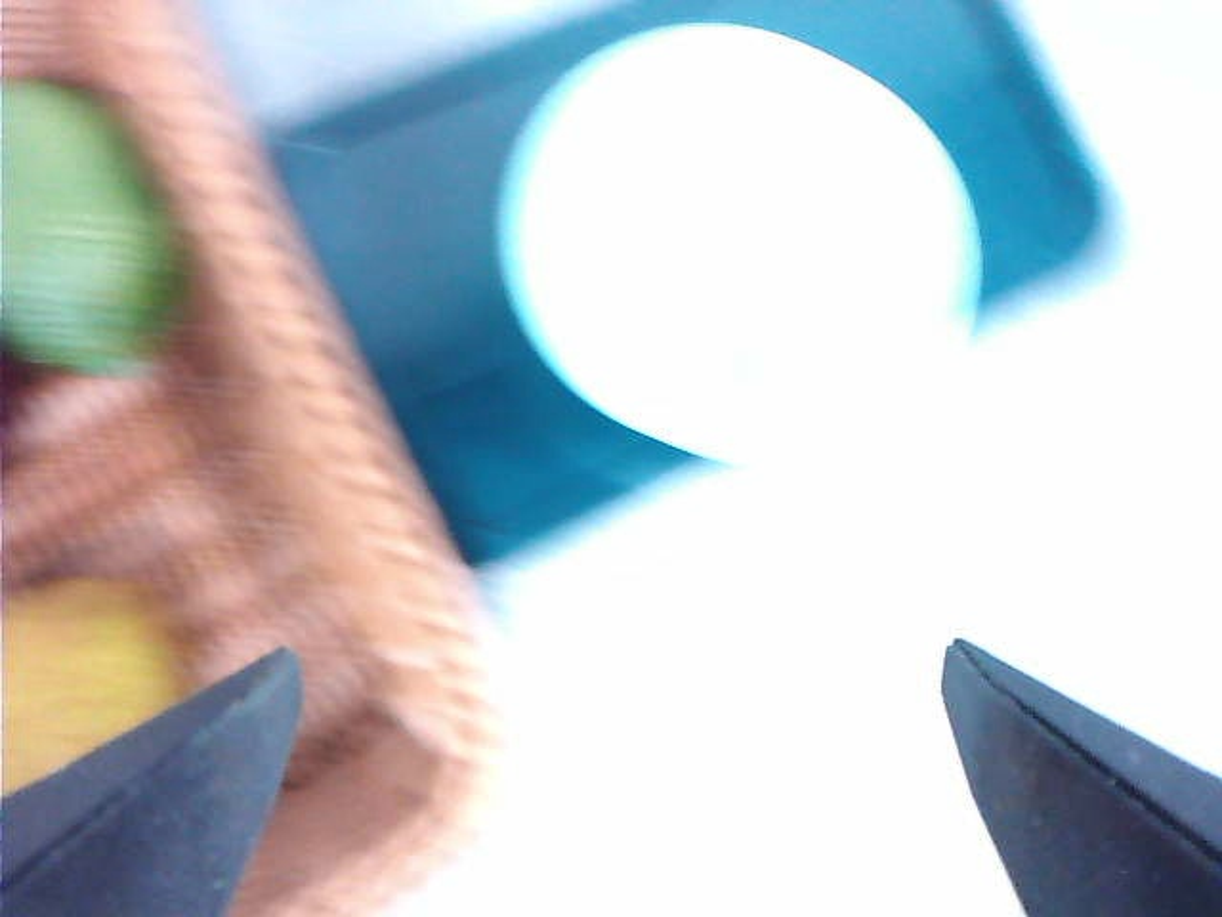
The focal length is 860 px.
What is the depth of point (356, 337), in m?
0.282
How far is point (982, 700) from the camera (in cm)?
10.8
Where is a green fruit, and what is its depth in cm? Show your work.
Location: (90, 253)
Opposite edges: (91, 98), (91, 371)
Span in the image = 371 - 98 = 273 px
Physical span ~ 7.4 cm
Depth = focal length * physical span / span in the image = 860 * 7.4 / 273 = 23.3 cm
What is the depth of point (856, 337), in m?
0.284
